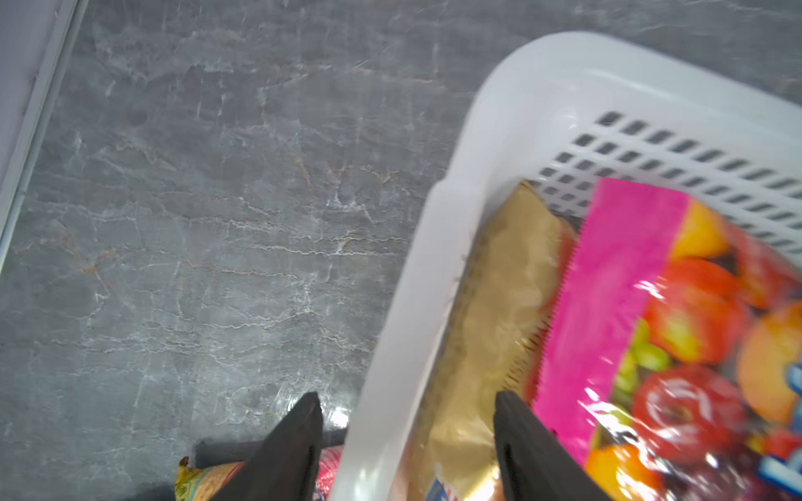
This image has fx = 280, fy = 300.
In image coordinates, is the end effector's position left of the red-gold mixed-fruit bag near (666, 401)?
(1) Yes
(2) No
Answer:
(1)
On the screen, which way vertically is the red-gold mixed-fruit bag near (666, 401) from the white basket near (586, 108)? Up or down?
(1) up
(2) down
Answer:
(2)
Which side of the image should the white basket near (586, 108) move toward to become horizontally centred?
(1) left
(2) right
Answer:
(1)
